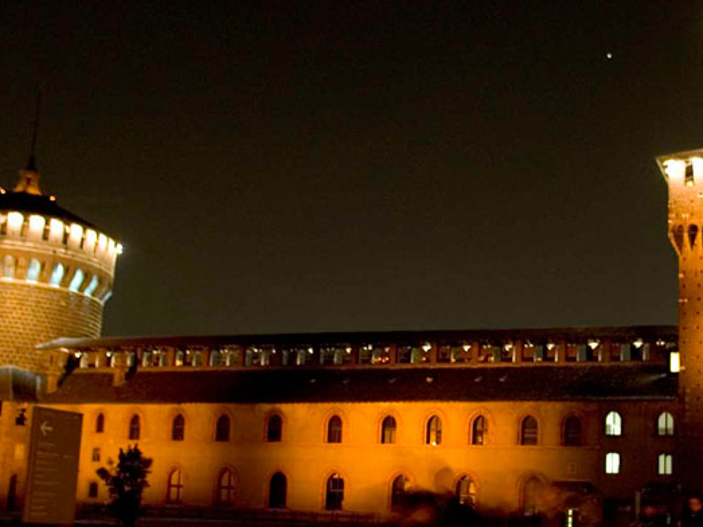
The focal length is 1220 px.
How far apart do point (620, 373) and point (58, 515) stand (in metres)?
36.4

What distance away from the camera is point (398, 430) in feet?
160

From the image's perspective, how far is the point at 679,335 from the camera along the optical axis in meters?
43.9

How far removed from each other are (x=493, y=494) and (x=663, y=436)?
22.3 feet

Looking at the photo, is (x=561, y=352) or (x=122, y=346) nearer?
(x=561, y=352)

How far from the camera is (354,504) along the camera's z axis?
48897mm

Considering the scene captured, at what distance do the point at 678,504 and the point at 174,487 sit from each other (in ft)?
76.5

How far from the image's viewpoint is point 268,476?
51.3 m

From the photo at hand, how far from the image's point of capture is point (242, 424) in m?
52.0

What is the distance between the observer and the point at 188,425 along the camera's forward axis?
2091 inches

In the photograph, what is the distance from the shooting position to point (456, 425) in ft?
157

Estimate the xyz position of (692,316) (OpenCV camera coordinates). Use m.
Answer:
(12.30, 1.93, 43.11)

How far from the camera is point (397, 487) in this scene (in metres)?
47.9

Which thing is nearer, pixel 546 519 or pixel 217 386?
pixel 546 519

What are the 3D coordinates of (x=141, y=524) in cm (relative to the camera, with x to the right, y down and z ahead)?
(-736, 922, 4393)

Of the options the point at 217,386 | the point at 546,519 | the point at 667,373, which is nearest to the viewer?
the point at 546,519

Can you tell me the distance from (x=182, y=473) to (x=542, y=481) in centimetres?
1641

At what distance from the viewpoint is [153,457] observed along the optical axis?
2112 inches

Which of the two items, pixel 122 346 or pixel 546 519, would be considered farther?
pixel 122 346

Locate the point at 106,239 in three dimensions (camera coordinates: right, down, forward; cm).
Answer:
(-1288, -126, 6567)

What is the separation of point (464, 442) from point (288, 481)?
26.2 ft

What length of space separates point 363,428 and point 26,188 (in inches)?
1058

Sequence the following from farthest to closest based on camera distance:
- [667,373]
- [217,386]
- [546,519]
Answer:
[217,386] > [667,373] > [546,519]
